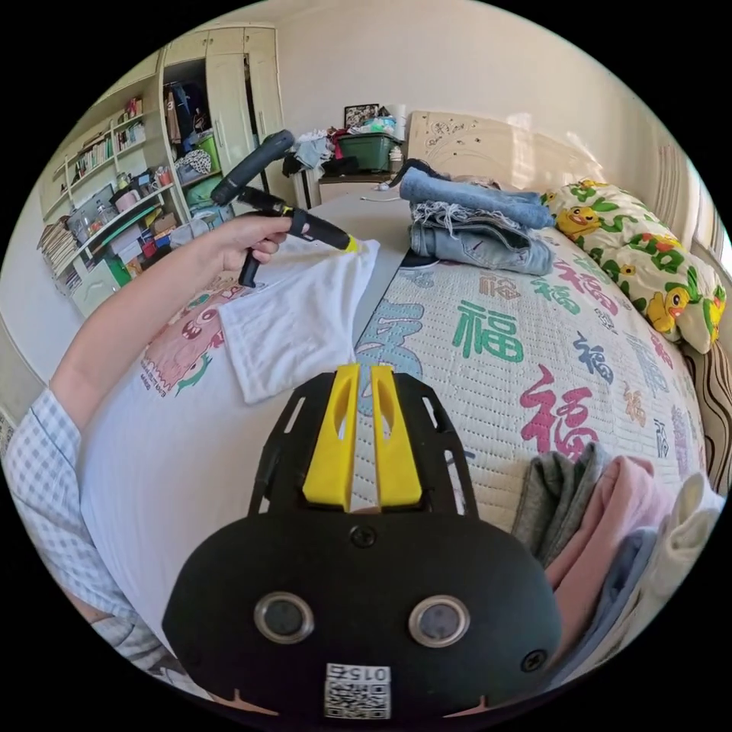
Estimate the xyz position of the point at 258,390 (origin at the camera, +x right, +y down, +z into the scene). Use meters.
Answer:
(-0.134, 0.021, 0.244)

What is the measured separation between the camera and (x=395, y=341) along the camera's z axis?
28.9 cm

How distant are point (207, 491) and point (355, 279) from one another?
1.267ft

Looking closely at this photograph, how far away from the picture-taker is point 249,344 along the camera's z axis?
287mm

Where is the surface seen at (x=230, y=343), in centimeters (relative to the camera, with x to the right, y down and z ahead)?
(-20.9, -4.5, 28.9)

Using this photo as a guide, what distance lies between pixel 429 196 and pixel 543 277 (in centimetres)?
33.7

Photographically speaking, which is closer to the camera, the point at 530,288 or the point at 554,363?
the point at 554,363

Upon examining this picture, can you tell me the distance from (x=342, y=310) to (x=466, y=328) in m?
0.192

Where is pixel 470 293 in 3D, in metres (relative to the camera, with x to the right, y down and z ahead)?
(0.190, -0.145, 0.354)

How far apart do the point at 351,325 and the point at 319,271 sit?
16.8cm

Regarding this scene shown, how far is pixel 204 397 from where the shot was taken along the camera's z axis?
23.9 cm

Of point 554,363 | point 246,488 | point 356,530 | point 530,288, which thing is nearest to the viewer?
point 356,530

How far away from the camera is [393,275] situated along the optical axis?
0.394 meters

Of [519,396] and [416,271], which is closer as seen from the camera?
[519,396]

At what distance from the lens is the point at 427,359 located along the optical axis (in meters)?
0.269

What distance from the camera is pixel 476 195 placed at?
0.303 meters

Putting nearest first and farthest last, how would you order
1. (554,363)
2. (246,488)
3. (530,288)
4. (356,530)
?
(356,530), (246,488), (554,363), (530,288)

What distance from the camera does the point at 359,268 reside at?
39.0 cm

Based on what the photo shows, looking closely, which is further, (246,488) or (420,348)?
(420,348)

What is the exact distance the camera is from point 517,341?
281mm

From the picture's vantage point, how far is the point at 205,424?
0.218 metres

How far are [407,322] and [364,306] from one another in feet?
0.251

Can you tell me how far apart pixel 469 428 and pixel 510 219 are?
0.413 meters
